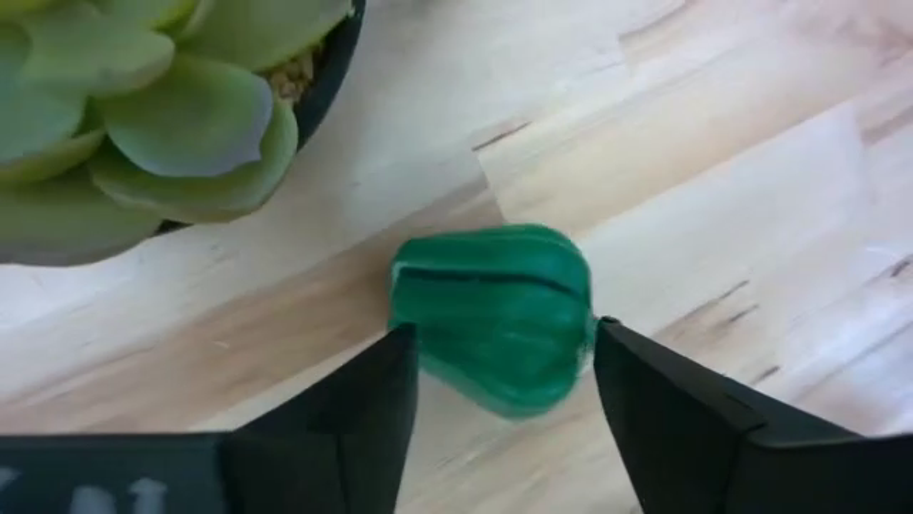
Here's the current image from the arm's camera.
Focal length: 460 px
- delta to the dark green ribbed toy seen at (490, 291) (gripper frame): 0.00 m to the left, 0.01 m up, 0.01 m forward
